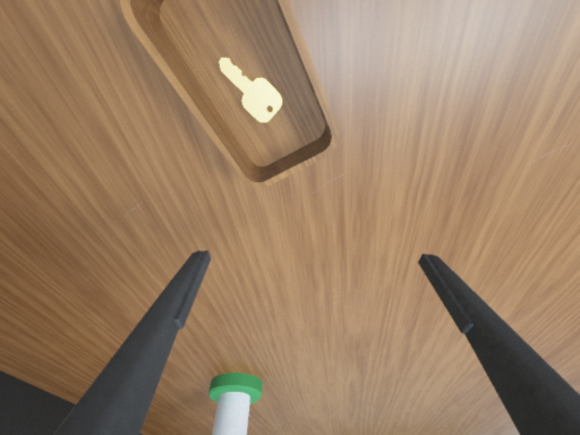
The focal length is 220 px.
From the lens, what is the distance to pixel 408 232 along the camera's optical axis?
0.194m

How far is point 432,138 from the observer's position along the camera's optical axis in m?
0.147

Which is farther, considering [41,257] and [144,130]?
[41,257]

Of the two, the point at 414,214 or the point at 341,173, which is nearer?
the point at 341,173

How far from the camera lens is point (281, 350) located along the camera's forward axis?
12.57 inches

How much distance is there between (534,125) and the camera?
0.143m

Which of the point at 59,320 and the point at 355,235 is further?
the point at 59,320

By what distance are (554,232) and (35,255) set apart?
47.1 cm

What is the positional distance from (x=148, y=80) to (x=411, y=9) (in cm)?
14.4

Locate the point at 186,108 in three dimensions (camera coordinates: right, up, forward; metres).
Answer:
(-0.063, 0.066, 0.134)

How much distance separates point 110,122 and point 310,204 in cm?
14.3

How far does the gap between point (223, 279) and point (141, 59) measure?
184 mm

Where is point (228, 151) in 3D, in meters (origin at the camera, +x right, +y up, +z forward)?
(-0.034, 0.037, 0.122)

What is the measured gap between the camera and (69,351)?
31.0 cm

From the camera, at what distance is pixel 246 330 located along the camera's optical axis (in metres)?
0.285

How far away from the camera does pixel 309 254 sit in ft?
0.679

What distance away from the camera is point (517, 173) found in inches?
6.40
